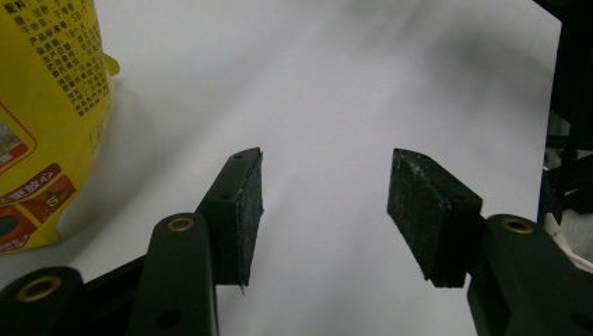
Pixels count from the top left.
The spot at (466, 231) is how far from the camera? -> Seen from the camera, the spot at (466, 231) lies at a depth of 7.3 centimeters.
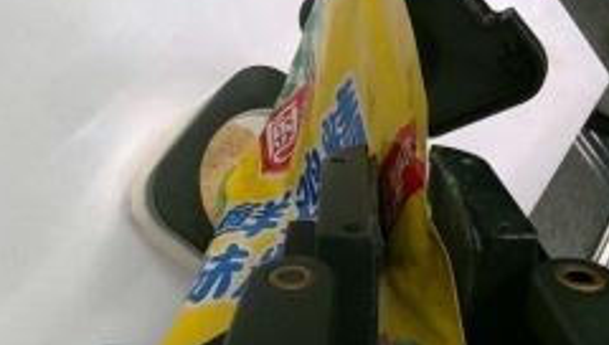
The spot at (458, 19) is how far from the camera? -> Seen from the camera, the spot at (458, 19) lies at a depth of 17.1 centimeters.
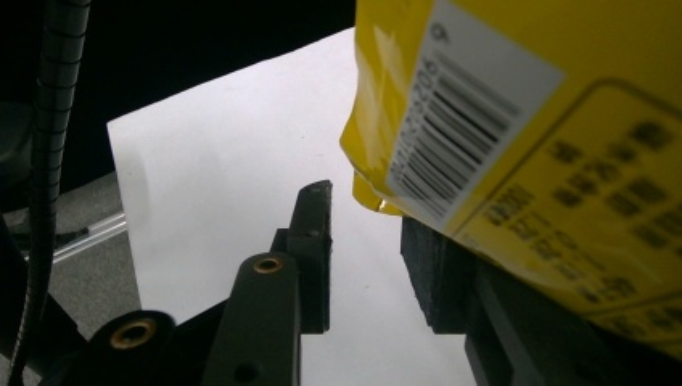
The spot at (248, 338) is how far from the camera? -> Seen from the camera, the spot at (248, 338) lies at a depth of 5.4 centimeters.
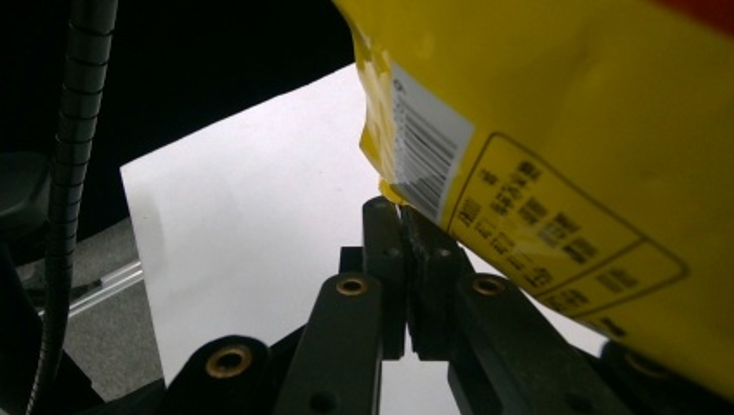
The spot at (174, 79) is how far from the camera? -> Seen from the camera, the spot at (174, 79) lies at a depth of 92.6 centimeters.
